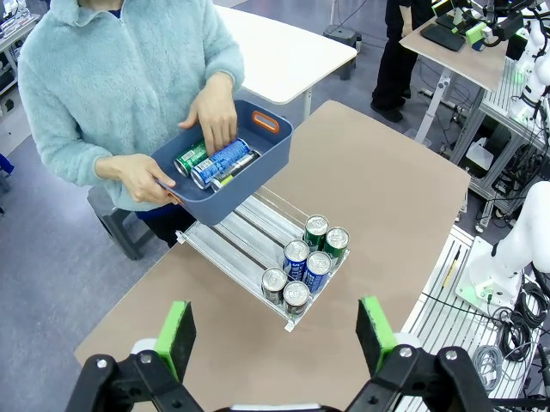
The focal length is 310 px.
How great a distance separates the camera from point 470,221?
184.6cm

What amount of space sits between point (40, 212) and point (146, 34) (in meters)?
2.09

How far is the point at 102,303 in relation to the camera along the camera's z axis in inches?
61.43

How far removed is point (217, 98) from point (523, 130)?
1.65 metres

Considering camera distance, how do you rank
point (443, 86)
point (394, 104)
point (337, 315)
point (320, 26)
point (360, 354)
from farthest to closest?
point (320, 26)
point (394, 104)
point (443, 86)
point (337, 315)
point (360, 354)

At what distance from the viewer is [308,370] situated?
0.63 m

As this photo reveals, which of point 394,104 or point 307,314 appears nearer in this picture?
point 307,314

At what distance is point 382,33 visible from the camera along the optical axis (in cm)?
329.3

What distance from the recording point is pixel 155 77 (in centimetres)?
60.1

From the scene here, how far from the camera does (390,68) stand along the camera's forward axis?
2008 mm

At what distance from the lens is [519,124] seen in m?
1.30

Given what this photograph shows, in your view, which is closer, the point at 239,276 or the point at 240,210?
the point at 239,276

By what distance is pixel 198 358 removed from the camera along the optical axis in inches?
25.27

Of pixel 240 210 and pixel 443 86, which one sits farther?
pixel 443 86

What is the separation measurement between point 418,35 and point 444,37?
20.5 centimetres

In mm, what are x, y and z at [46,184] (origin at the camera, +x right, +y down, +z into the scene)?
(-1877, -199, 2039)

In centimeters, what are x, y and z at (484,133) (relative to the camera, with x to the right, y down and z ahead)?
(154.7, -55.9, 190.1)

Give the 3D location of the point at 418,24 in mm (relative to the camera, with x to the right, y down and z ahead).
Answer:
(964, -1247, 1683)

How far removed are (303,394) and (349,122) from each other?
2.849 ft

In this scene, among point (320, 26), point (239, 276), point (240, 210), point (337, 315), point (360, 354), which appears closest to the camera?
point (360, 354)

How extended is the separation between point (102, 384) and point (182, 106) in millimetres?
713

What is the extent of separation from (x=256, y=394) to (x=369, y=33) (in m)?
3.89

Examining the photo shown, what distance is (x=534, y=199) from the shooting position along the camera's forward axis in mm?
577
